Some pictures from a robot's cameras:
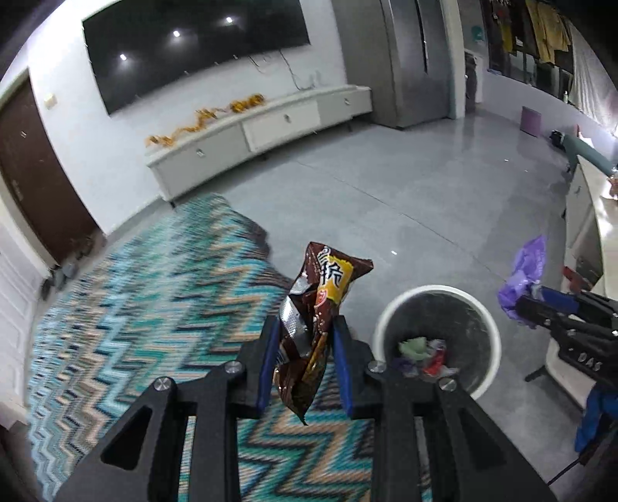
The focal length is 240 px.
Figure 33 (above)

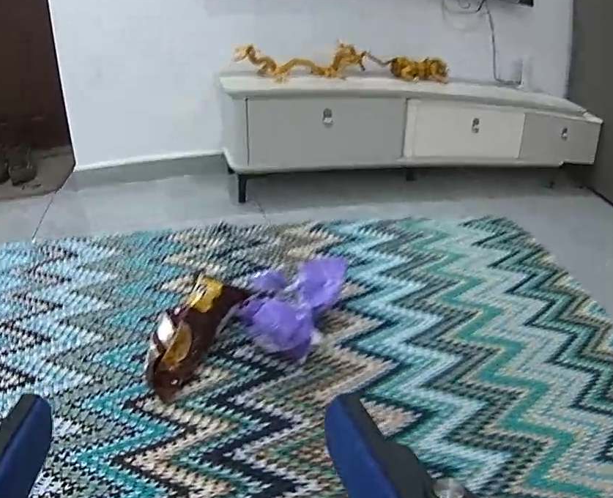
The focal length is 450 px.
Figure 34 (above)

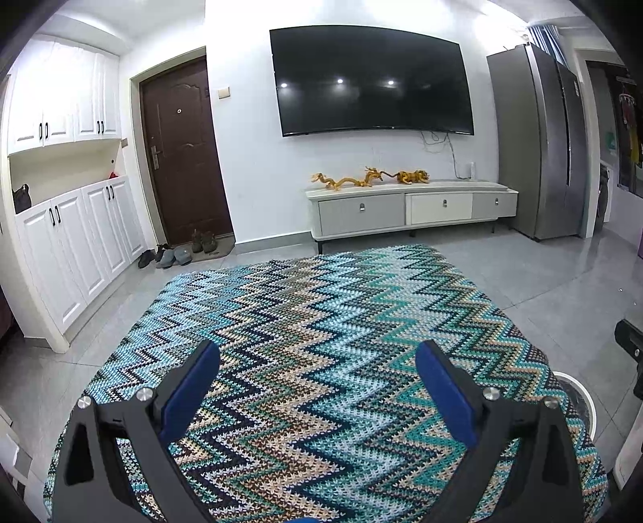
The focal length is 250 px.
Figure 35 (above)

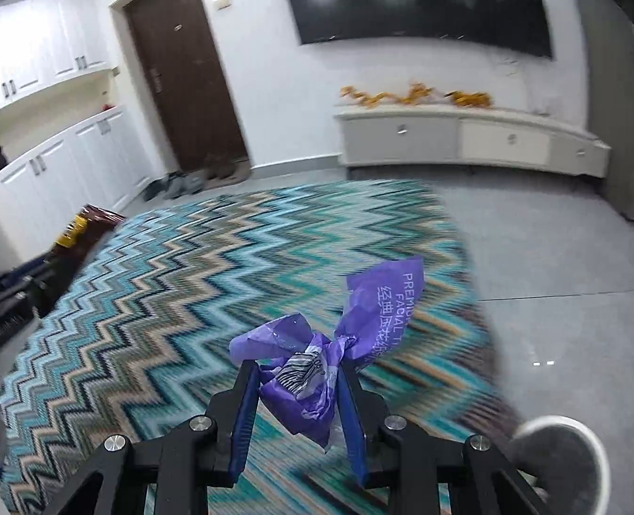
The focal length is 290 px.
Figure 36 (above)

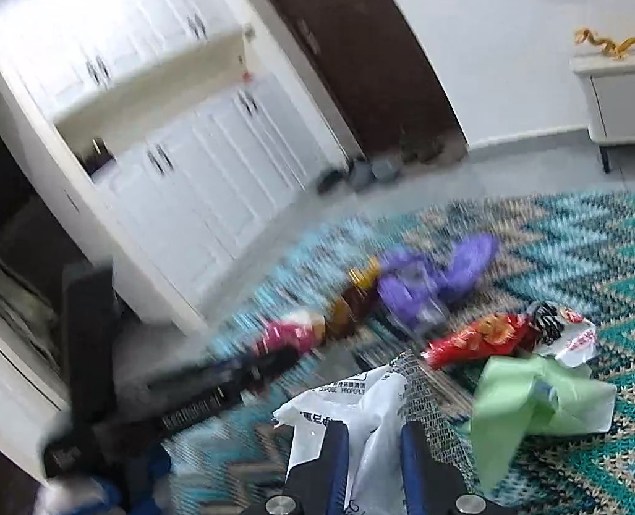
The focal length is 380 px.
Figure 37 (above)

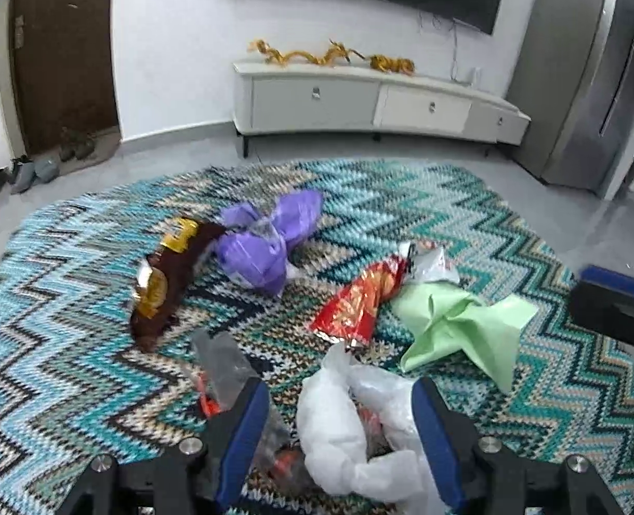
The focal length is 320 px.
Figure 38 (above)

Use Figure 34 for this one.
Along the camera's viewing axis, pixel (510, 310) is 34.8 cm out.
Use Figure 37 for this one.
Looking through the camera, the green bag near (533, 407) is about 12.9 cm away.
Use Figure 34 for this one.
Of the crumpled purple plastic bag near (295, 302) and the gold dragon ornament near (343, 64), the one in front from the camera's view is the crumpled purple plastic bag.
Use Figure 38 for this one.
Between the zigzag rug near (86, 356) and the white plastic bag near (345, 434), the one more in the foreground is the white plastic bag.
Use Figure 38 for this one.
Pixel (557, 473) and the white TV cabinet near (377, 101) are 157.7 cm apart.
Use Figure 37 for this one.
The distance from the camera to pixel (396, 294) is 25.7 cm.
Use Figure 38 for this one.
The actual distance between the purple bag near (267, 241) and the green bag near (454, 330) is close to 11.9 cm.
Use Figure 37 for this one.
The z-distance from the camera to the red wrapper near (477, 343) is 20.2 cm.
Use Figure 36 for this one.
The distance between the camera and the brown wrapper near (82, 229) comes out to 16.6 cm.
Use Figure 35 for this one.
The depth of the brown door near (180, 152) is 197.7 cm.
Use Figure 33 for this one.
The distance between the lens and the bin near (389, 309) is 40.8 cm.
